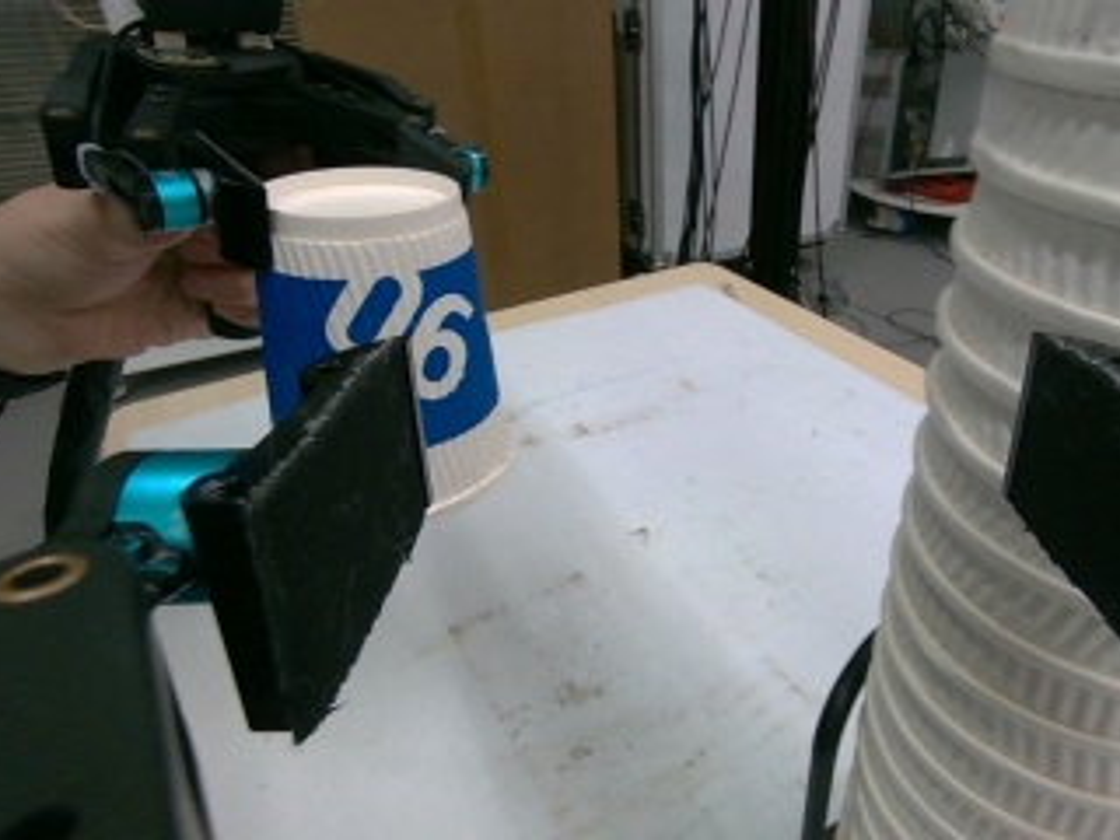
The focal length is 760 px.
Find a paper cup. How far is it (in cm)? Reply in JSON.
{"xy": [372, 278], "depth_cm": 20.3}
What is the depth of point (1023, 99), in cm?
10.7
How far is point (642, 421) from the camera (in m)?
0.545
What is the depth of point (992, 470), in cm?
12.1
